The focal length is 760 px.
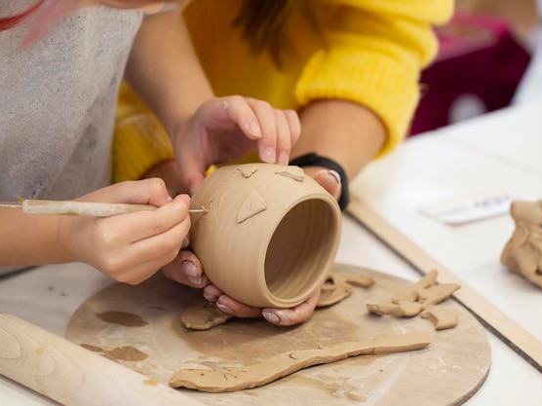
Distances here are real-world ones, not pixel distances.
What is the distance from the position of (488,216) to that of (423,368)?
41cm

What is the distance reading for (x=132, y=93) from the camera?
1.25 m

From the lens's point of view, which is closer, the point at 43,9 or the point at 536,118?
the point at 43,9

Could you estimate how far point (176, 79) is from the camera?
3.20 ft

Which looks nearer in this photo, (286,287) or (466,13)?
(286,287)

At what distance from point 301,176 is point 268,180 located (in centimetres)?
3

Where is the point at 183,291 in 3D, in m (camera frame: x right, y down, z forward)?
(-0.10, 0.10, 0.87)

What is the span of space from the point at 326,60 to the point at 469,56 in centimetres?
103

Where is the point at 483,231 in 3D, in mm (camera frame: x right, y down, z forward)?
(289, 38, 1042)

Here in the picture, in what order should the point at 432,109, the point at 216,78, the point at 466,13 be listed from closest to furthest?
the point at 216,78, the point at 432,109, the point at 466,13

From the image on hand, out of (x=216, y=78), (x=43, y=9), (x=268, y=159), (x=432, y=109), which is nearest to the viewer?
(x=43, y=9)

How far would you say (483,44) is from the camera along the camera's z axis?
2070 millimetres

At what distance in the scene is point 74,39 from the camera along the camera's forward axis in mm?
805

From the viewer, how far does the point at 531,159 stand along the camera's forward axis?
1277 millimetres

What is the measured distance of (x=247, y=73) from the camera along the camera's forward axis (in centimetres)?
124

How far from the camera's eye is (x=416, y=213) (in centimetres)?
110

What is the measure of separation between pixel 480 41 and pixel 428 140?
33.0 inches

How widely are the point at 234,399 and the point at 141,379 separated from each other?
0.27 ft

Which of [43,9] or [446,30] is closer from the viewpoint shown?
[43,9]

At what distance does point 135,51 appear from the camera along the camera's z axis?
997 mm

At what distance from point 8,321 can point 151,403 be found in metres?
0.18

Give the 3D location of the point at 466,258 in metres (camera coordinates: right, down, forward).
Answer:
(0.25, 0.07, 0.97)

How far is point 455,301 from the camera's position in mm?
854
